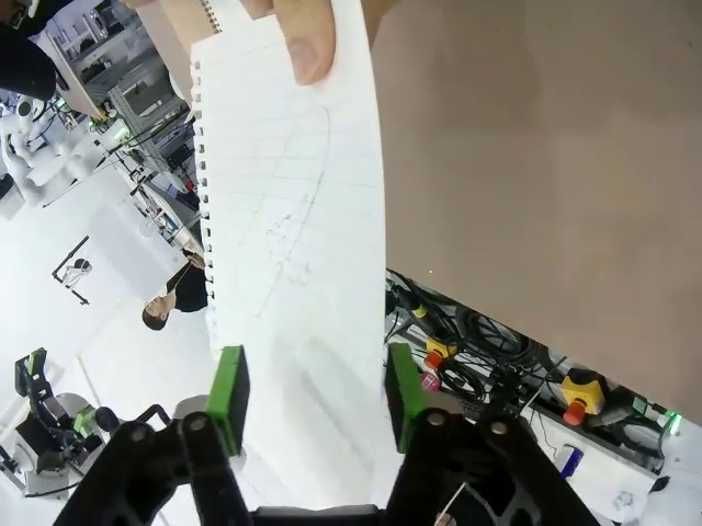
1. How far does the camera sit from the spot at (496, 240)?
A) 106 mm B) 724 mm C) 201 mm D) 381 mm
D) 381 mm
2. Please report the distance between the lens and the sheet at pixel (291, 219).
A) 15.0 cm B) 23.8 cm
A) 15.0 cm
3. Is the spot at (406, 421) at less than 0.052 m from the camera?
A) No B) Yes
A) No
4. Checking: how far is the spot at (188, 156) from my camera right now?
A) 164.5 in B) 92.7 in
B) 92.7 in
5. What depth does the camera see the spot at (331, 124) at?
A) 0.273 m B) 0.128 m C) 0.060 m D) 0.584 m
B) 0.128 m
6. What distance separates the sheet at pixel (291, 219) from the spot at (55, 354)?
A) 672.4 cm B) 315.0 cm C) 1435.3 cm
B) 315.0 cm
